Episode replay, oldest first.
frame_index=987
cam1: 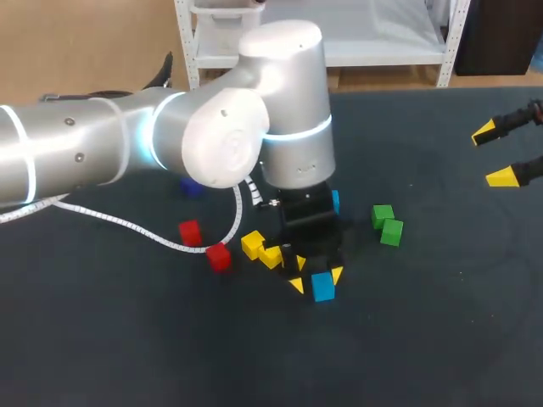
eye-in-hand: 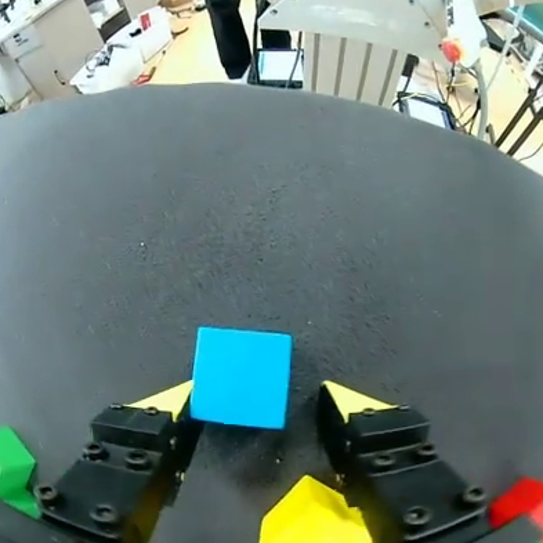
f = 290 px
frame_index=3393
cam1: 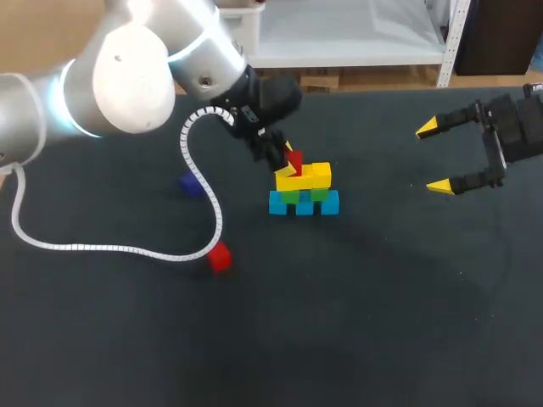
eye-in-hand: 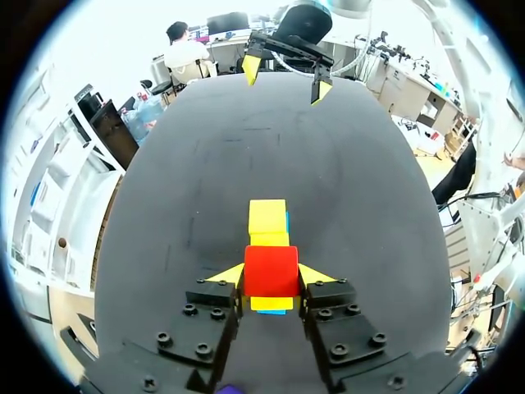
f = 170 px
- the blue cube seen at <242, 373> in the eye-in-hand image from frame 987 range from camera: 9 cm.
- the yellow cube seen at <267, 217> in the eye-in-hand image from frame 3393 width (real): 3 cm.
